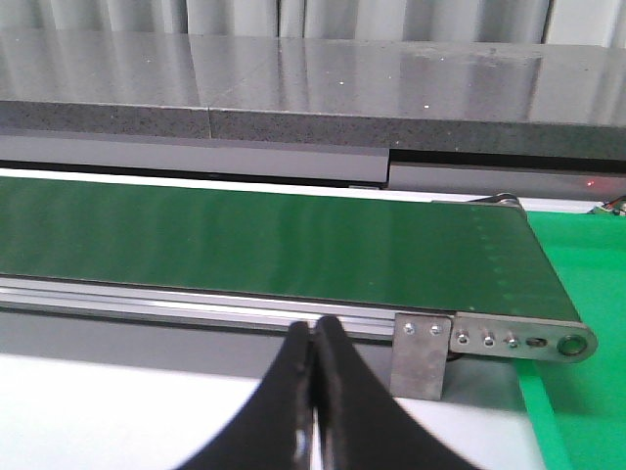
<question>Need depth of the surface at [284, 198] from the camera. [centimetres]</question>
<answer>The depth is 42.9 cm.</answer>
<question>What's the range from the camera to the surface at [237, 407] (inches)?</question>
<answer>12.6 in or so.</answer>
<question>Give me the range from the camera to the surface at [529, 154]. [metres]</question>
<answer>About 0.563 m.</answer>
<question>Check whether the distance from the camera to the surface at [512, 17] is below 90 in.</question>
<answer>yes</answer>
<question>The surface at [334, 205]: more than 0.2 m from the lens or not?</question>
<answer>yes</answer>
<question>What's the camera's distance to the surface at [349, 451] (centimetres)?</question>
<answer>The depth is 6.4 cm.</answer>
